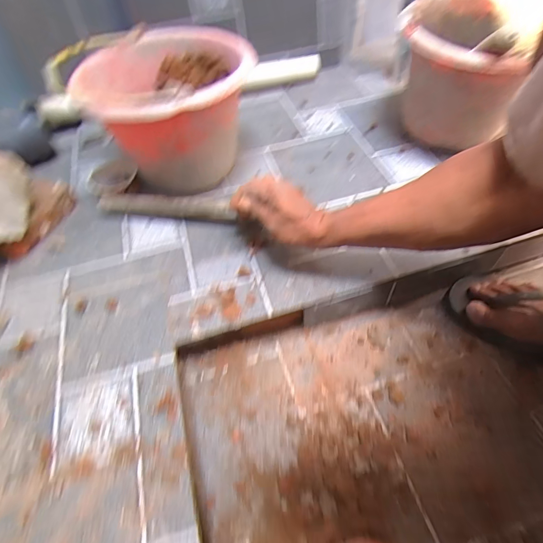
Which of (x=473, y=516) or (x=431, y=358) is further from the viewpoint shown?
(x=431, y=358)

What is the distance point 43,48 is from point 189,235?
504 mm

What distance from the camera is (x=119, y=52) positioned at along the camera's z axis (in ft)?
2.04

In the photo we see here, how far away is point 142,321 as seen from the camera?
50.2 cm

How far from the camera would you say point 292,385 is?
0.51m

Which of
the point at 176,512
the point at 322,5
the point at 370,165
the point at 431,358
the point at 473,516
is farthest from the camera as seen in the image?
the point at 322,5

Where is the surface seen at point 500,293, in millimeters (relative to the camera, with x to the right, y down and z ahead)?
(360, 35, 534)

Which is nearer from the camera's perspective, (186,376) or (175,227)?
(186,376)

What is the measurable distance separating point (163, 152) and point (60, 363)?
0.37 metres

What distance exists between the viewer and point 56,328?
50.3 centimetres

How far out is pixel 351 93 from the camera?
2.718ft

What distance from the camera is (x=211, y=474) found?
17.26 inches

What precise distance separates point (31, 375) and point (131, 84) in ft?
1.75

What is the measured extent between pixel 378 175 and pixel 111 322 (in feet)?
1.74

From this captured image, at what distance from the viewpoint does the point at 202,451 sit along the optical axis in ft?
1.50

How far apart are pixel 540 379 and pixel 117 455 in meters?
0.57

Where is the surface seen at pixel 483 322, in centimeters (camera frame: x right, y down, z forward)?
(32.8, 7.9, 52.7)

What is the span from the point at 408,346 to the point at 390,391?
8.0 cm

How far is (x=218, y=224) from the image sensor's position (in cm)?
59.7

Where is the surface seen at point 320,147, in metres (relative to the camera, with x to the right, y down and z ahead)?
(0.103, -0.259, 0.714)

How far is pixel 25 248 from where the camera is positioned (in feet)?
1.88

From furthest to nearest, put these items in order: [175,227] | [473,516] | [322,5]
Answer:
[322,5] > [175,227] > [473,516]

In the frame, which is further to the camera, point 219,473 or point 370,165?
point 370,165
